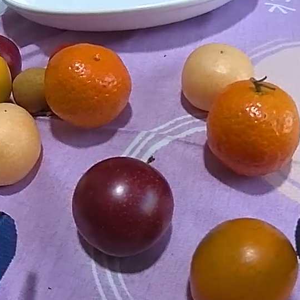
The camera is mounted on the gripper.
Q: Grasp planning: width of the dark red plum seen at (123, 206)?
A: Approx. 4.0cm.
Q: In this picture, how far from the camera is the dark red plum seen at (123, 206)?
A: Approx. 12.1cm.
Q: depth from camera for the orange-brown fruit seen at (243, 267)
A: Approx. 10.1cm.
